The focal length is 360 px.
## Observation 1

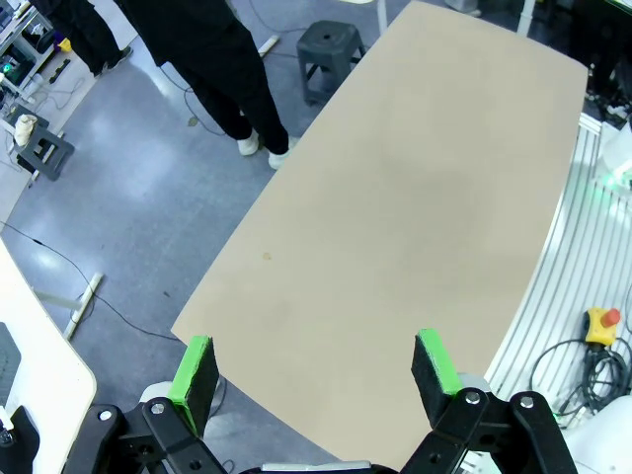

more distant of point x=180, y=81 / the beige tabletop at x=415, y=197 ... point x=180, y=81
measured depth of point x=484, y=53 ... 81.9 cm
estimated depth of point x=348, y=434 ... 60.2 cm
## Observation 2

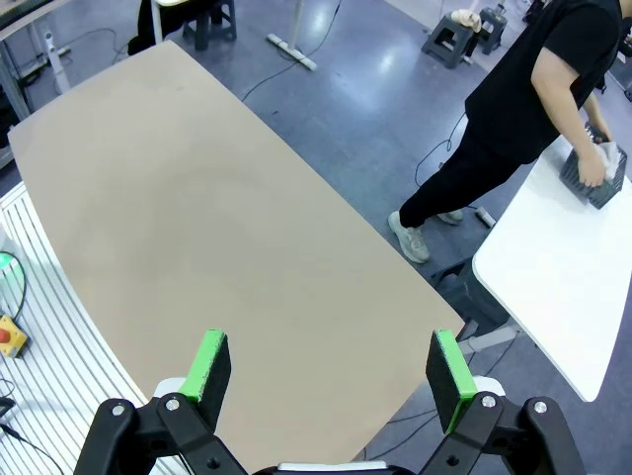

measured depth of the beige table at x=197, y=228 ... 72.5 cm
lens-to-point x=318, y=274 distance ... 73.9 cm
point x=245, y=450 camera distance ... 56.7 cm
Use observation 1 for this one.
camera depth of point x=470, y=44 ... 83.9 cm
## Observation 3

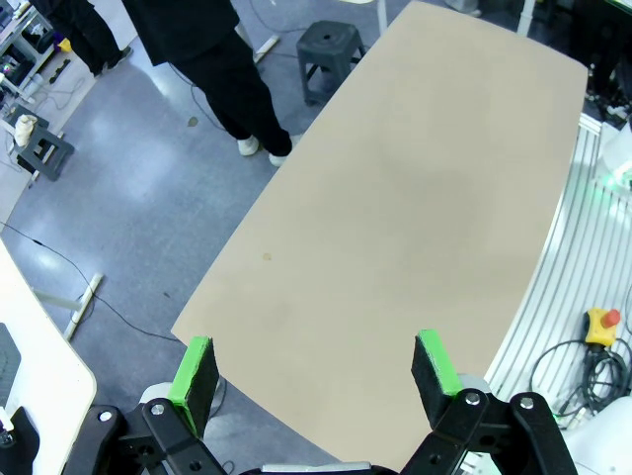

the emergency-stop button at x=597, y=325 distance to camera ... 61.5 cm
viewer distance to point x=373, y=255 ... 70.7 cm
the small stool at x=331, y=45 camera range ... 156.1 cm
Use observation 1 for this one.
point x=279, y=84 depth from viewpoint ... 209.5 cm
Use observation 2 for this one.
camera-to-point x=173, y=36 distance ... 227.7 cm
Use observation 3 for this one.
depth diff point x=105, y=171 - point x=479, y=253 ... 156.7 cm
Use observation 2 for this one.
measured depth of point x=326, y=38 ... 255.8 cm
